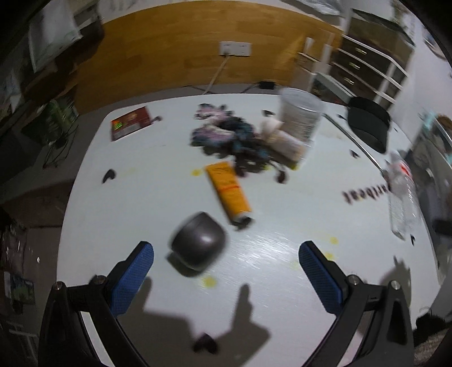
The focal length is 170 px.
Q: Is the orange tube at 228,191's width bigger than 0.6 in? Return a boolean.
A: True
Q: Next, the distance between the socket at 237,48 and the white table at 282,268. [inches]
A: ~40.1 in
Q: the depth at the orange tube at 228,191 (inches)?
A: Somewhere near 8.8 in.
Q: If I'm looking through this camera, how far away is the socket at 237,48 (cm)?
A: 69.6 cm from the camera.
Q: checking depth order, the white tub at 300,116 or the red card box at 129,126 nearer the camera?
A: Closer: the white tub
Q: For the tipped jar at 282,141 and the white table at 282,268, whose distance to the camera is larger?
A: My answer is the tipped jar.
